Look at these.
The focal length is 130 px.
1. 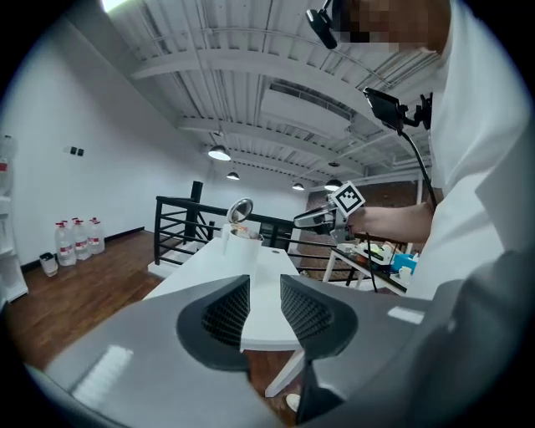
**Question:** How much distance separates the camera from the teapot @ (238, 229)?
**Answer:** 0.52 m

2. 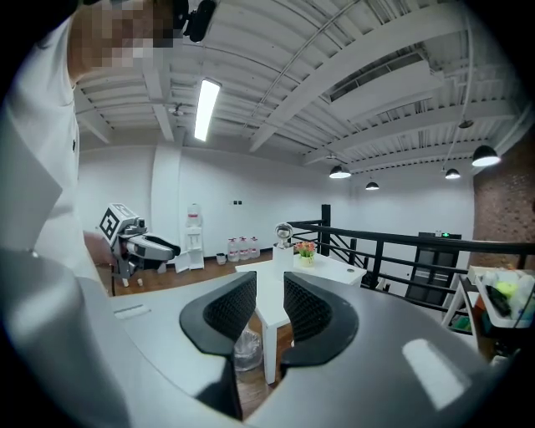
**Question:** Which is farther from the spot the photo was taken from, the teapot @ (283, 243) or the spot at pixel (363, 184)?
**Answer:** The spot at pixel (363, 184)

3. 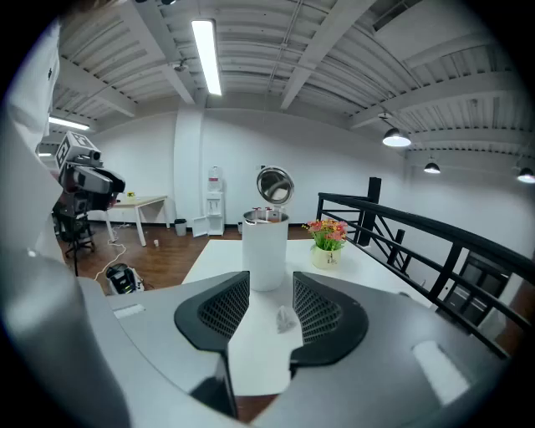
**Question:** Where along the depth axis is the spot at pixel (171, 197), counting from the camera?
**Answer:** 2.44 m

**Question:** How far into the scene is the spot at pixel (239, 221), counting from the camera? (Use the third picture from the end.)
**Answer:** 0.52 m

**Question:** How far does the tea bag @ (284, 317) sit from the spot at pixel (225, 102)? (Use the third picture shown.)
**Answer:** 3.33 m

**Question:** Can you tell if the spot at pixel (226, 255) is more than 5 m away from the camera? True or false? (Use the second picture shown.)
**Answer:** False

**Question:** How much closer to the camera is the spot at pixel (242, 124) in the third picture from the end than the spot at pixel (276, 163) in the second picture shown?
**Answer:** 0.87 m

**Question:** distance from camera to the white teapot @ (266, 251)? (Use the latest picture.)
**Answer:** 0.31 m

